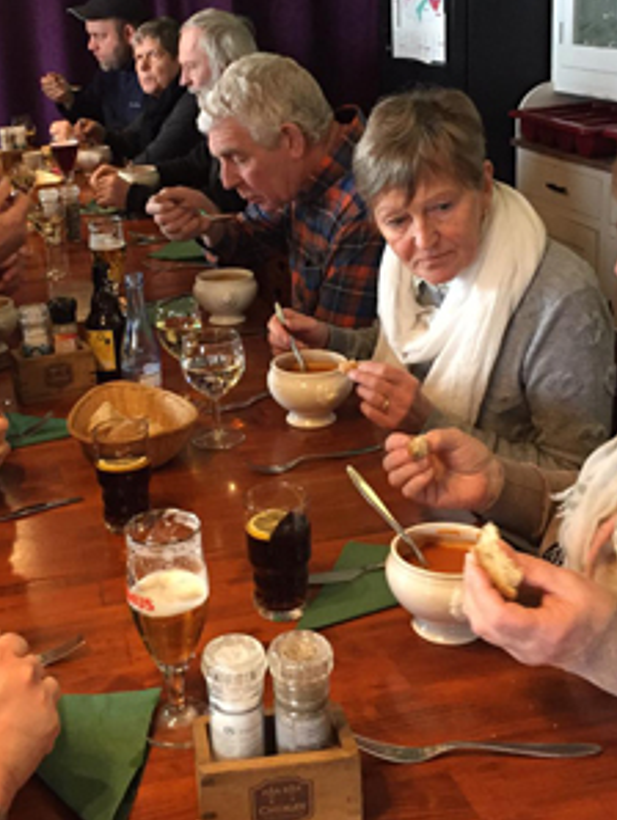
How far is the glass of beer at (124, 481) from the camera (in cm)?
138.9
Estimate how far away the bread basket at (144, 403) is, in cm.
167.6
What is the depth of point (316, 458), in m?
1.55
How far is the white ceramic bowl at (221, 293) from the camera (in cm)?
226.6
